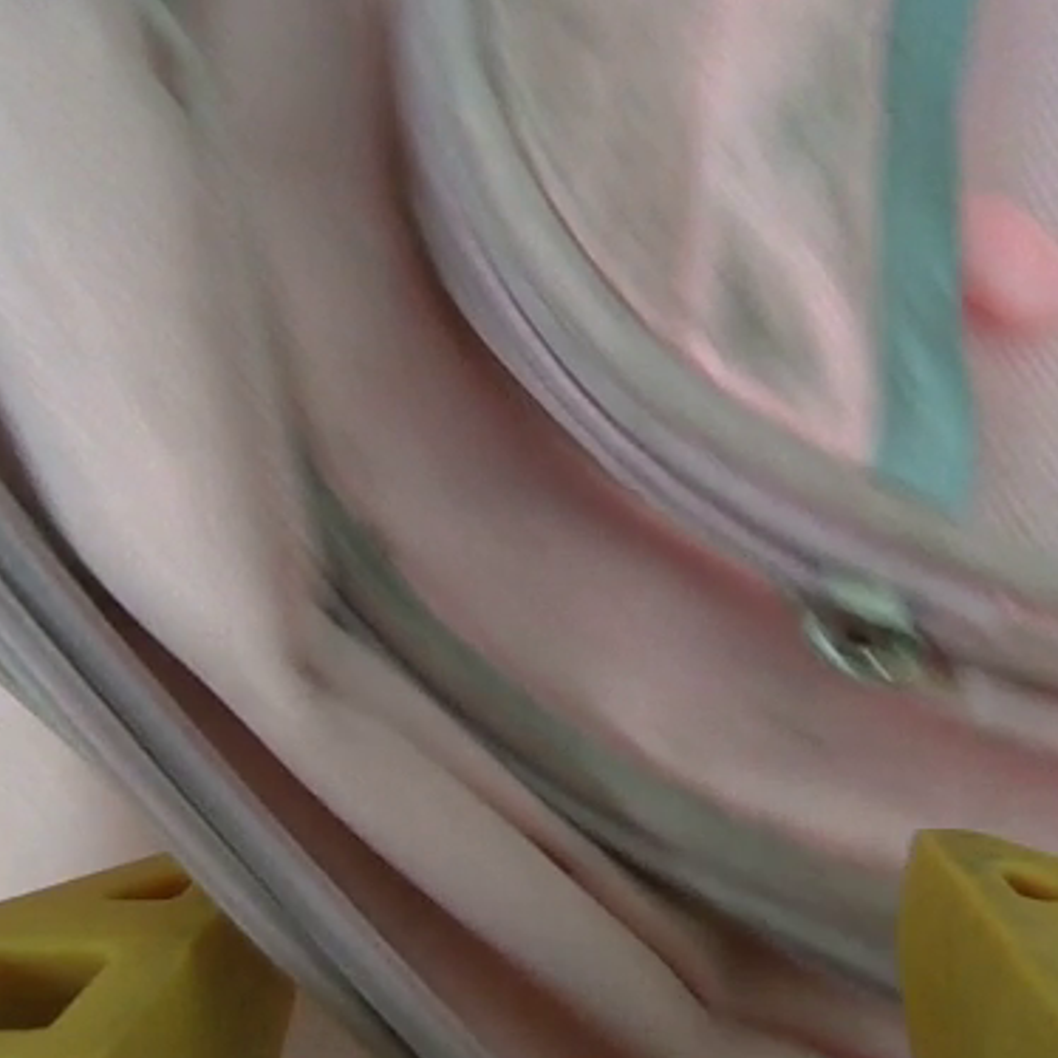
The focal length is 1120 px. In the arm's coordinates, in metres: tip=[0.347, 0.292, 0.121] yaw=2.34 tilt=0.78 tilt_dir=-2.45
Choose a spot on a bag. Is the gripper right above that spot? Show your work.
Bag: pixel (74, 176)
Spot straight below the gripper: (594, 881)
Gap right in the image ≈ -0.039 m
Gap up in the image ≈ 0.046 m
Image right, in the arm's axes = (cos(yaw), sin(yaw)) = (cos(2.34), sin(2.34)) = (-0.696, 0.718)
Image up, in the arm's axes = (-sin(yaw), cos(yaw)) = (-0.718, -0.696)
Move = gap right × image right + gap up × image up = -0.039 × (-0.696, 0.718) + 0.046 × (-0.718, -0.696) = (-0.006, -0.060) m
New position = tip + move = (0.347, 0.292) + (-0.006, -0.060) = (0.341, 0.232) m
Length of the move = √((-0.006)² + (-0.060)²) = 0.060 m
Lined up (within 0.02 m)? 0.060 ≥ 0.02, so no
